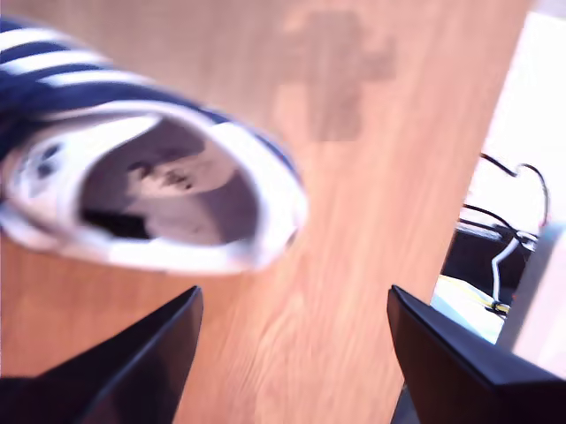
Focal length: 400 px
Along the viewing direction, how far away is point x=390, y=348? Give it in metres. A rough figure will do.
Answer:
~0.28 m
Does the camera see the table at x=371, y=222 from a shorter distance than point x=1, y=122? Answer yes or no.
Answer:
No
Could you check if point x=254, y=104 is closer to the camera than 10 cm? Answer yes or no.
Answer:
No
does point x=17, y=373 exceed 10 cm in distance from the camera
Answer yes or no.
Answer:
Yes
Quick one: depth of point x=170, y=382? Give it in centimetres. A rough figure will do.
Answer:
~10 cm
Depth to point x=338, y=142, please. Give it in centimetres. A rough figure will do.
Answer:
~26 cm
